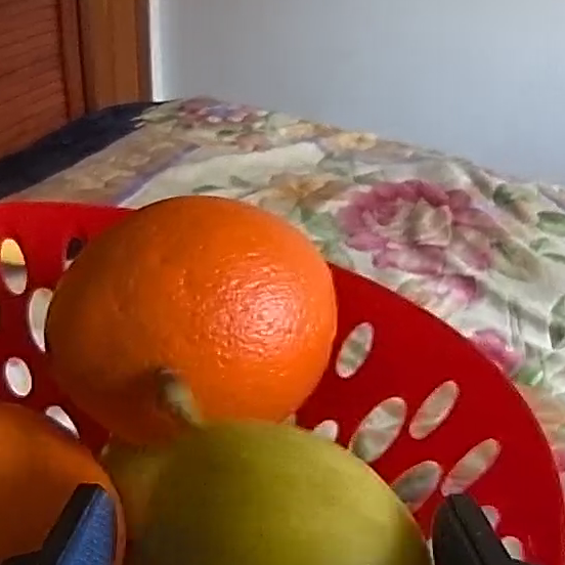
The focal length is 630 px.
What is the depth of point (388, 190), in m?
1.046
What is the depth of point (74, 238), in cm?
24.3
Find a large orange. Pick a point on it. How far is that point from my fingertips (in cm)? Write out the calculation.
Where the fingertips would meet: at (277, 505), depth ≈ 12.9 cm
Large orange: at (207, 290), depth ≈ 15.8 cm
Forward = object depth - fingertip depth = 15.8 - 12.9 = 2.9 cm
Right of the fingertips ≈ -1.7 cm
Down from the fingertips ≈ -4.7 cm
Straight-line distance = √(forward² + right² + down²) = √(2.9² + (-1.7)² + (-4.7)²) = 5.8 cm
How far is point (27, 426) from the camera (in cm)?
17.1
